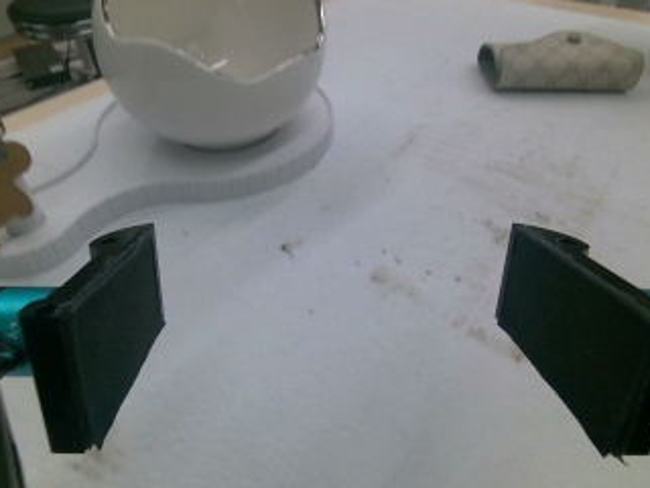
| viewer distance to point <228, 456> (centimetres) | 15.8 |
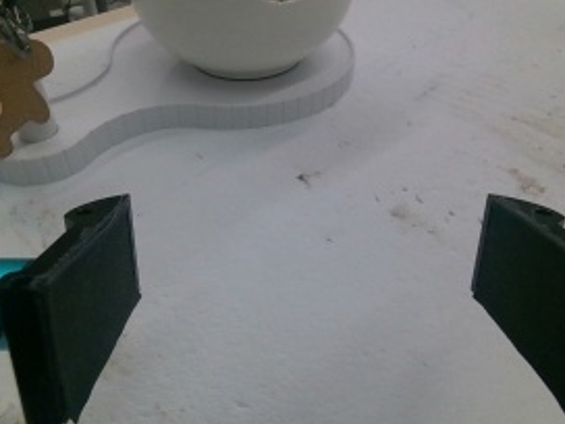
| viewer distance to point <223, 418> (centimetres) | 14.5 |
